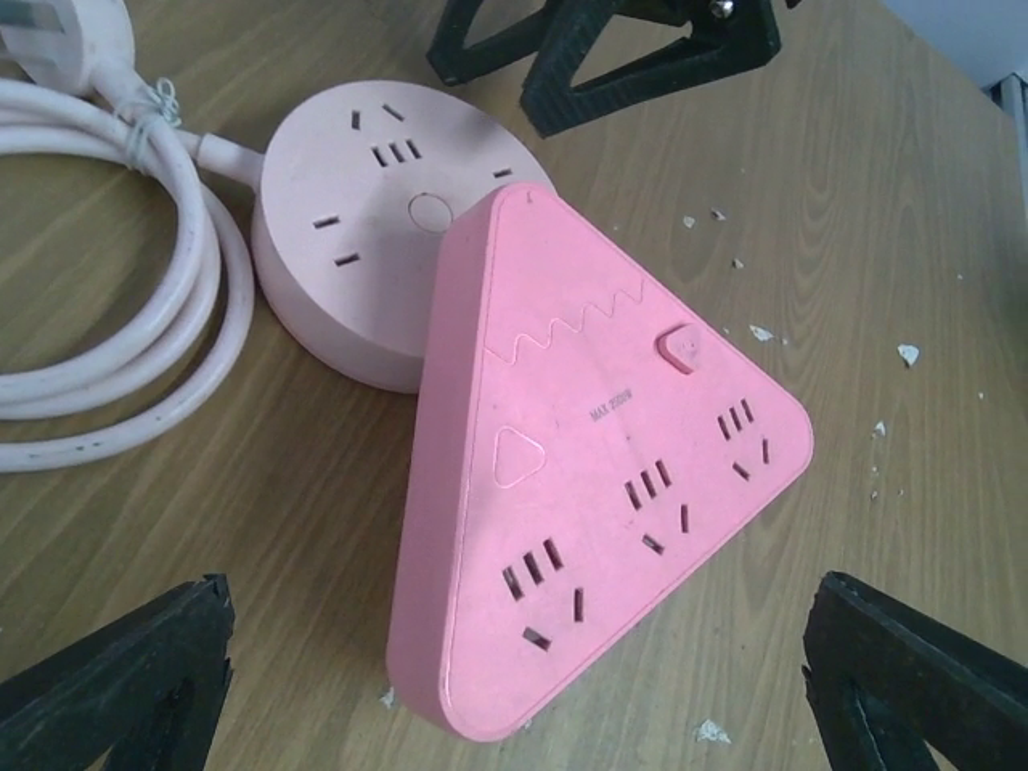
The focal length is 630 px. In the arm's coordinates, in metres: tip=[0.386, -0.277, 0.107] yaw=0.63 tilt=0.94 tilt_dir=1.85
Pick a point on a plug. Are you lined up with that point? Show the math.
Plug: at (66, 44)
Going straight down, the gripper lands at: (429, 632)
Gap right in the image ≈ -0.104 m
Gap up in the image ≈ 0.150 m
Image right, in the arm's axes = (cos(yaw), sin(yaw)) = (cos(0.63), sin(0.63)) = (0.808, 0.589)
Image up, in the arm's axes = (-sin(yaw), cos(yaw)) = (-0.589, 0.808)
Move = gap right × image right + gap up × image up = -0.104 × (0.808, 0.589) + 0.150 × (-0.589, 0.808) = (-0.172, 0.060) m
New position = tip + move = (0.386, -0.277) + (-0.172, 0.060) = (0.214, -0.217) m
Length of the move = √((-0.172)² + 0.060²) = 0.182 m
Lined up (within 0.02 m)? 0.182 ≥ 0.02, so no
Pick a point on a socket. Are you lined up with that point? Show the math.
Socket: at (598, 437)
Going straight down, the gripper lands at: (429, 632)
Gap right in the image ≈ 0.039 m
Gap up in the image ≈ 0.046 m
Image right, in the arm's axes = (cos(yaw), sin(yaw)) = (cos(0.63), sin(0.63)) = (0.808, 0.589)
Image up, in the arm's axes = (-sin(yaw), cos(yaw)) = (-0.589, 0.808)
Move = gap right × image right + gap up × image up = 0.039 × (0.808, 0.589) + 0.046 × (-0.589, 0.808) = (0.004, 0.060) m
New position = tip + move = (0.386, -0.277) + (0.004, 0.060) = (0.390, -0.217) m
Length of the move = √(0.004² + 0.060²) = 0.060 m
Lined up (within 0.02 m)? 0.060 ≥ 0.02, so no
